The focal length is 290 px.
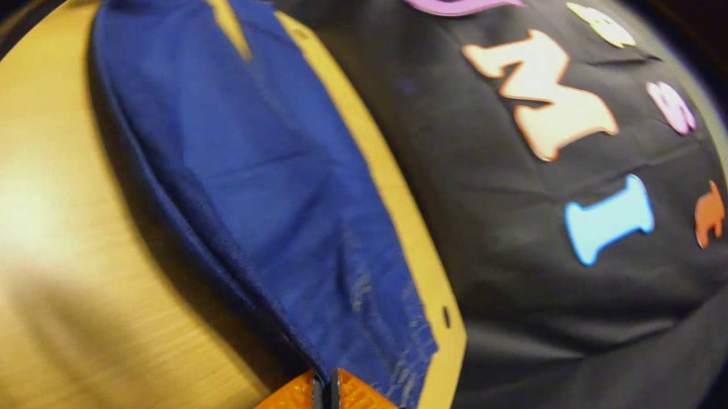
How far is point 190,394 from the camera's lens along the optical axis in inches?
3.68

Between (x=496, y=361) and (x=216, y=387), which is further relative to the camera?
(x=496, y=361)

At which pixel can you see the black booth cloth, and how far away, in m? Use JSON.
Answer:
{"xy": [558, 299], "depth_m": 0.609}

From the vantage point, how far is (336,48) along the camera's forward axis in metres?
0.658

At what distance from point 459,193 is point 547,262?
12.05 inches

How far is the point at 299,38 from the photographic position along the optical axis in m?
0.554

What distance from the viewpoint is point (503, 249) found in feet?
2.111

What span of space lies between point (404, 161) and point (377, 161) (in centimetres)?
15.0

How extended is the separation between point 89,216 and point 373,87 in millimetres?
694

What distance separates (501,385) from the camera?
0.665 metres

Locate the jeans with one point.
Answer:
(264, 183)

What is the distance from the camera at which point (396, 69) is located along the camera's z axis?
63.8 cm

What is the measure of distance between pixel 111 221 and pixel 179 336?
8.0 cm

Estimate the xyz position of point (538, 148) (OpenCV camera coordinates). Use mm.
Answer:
(415, -169, 576)

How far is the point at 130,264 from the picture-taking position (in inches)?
4.17

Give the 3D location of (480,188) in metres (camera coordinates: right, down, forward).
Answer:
(0.279, -0.052, 0.643)

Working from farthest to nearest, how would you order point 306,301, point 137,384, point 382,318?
point 382,318 > point 306,301 > point 137,384

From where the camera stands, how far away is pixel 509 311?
0.669m

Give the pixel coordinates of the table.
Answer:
[68,299]

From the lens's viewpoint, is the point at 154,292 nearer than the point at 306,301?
Yes
